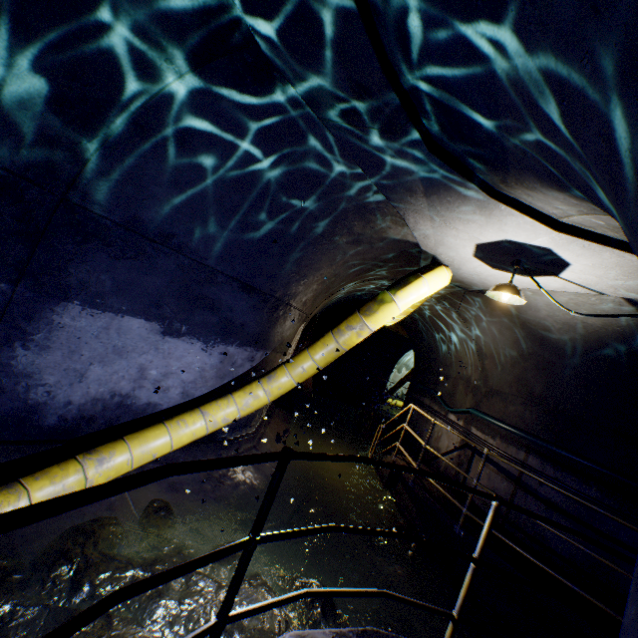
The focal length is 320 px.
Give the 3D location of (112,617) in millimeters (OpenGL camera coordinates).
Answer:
(-1597, -2305, -2463)

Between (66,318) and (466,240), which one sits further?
(466,240)

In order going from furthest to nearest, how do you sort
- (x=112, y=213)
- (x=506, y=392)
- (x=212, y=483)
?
(x=506, y=392)
(x=212, y=483)
(x=112, y=213)

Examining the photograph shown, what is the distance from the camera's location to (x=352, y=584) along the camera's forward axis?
4.24 metres

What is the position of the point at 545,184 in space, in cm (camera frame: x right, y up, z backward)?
(173, 102, -244)

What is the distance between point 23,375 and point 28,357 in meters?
0.19

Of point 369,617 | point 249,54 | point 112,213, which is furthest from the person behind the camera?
point 369,617

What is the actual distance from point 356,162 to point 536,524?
6223 millimetres

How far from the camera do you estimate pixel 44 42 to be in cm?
227

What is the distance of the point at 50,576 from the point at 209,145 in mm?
4142

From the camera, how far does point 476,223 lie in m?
3.61

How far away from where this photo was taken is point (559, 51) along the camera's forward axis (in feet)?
3.81

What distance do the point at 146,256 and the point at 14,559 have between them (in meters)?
3.02

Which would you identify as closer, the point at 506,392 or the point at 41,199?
the point at 41,199

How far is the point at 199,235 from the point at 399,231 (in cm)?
281

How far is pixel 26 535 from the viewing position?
2.95 meters

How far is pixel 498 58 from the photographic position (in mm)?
1532

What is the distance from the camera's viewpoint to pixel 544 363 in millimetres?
5613

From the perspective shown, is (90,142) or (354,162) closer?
(90,142)

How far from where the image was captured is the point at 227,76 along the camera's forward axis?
2.73 m

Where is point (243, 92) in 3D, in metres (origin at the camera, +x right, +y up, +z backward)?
(-0.67, 2.03, -2.86)

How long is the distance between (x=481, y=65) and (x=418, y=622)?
18.7 ft

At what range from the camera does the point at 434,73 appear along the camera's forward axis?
205 centimetres
